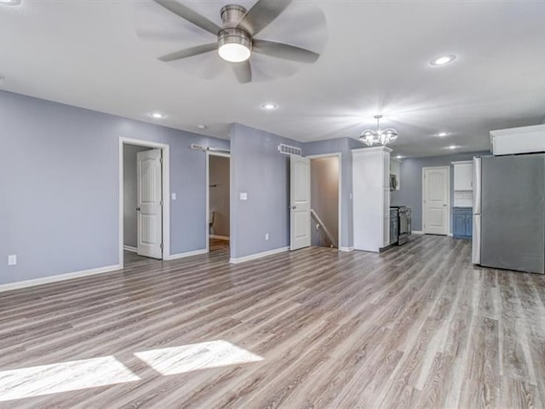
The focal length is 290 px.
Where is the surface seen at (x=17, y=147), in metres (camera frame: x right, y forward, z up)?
(-3.30, 3.68, 0.73)

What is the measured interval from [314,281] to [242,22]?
324 cm

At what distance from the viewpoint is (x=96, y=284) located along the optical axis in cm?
392

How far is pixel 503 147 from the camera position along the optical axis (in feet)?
15.9

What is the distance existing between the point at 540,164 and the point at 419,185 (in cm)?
515

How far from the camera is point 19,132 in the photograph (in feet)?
12.1

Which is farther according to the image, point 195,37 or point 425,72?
point 425,72

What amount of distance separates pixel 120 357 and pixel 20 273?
8.80 feet

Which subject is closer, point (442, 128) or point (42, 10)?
point (42, 10)

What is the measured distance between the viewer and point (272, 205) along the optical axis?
609 cm

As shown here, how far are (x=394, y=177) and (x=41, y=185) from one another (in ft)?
25.1

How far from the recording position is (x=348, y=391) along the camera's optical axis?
178 cm

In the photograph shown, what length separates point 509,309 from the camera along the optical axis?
3.08 metres

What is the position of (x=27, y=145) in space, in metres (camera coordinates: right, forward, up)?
(-3.24, 3.75, 0.78)

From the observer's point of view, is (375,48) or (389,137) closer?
(375,48)

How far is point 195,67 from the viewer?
2874 millimetres

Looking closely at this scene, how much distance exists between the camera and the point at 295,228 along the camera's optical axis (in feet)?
21.3

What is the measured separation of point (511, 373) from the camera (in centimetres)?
198

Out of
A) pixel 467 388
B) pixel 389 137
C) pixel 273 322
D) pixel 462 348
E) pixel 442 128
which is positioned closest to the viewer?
pixel 467 388

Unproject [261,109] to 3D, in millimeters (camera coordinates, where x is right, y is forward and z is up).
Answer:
(-164, 4415, 1440)

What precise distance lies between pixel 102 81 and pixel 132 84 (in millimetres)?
326

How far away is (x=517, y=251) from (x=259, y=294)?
415cm

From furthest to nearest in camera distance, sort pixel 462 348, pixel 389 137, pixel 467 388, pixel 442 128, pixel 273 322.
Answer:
pixel 442 128, pixel 389 137, pixel 273 322, pixel 462 348, pixel 467 388
